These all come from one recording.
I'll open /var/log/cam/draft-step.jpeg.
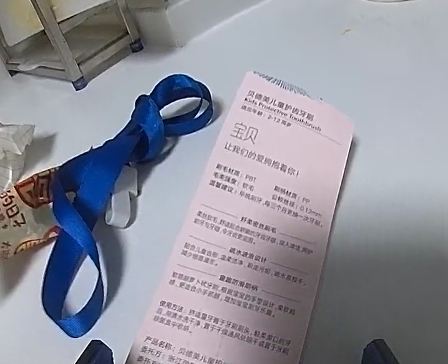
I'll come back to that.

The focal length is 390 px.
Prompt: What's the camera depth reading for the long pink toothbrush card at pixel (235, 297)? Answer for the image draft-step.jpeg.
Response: I'd estimate 0.126 m.

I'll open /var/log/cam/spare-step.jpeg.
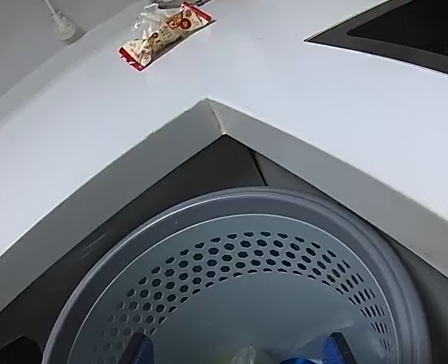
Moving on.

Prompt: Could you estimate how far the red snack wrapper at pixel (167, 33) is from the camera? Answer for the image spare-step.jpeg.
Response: Depth: 0.447 m.

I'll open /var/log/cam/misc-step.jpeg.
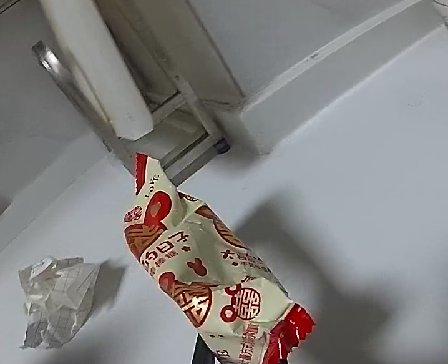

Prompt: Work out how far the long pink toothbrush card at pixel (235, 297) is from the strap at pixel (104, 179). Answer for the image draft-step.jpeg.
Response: I'd say 0.092 m.

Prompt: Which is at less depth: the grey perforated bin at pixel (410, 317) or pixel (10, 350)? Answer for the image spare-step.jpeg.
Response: Pixel (10, 350) is nearer the lens.

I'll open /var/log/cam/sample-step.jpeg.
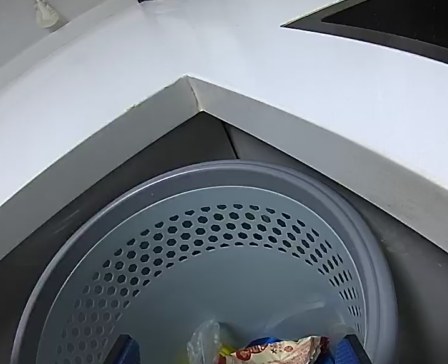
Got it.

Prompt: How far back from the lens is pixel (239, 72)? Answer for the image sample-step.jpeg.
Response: Looks like 0.268 m.

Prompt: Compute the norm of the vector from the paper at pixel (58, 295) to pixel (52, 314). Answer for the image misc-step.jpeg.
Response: ~0.017 m

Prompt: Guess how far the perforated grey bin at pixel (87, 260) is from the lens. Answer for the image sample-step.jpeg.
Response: The depth is 0.310 m.

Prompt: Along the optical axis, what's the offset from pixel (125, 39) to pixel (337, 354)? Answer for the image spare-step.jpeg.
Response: That's about -0.565 m.

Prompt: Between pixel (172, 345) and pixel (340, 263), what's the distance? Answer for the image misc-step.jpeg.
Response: Estimated: 0.100 m.

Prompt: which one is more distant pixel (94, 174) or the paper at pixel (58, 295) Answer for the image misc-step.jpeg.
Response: Pixel (94, 174), it's more distant.

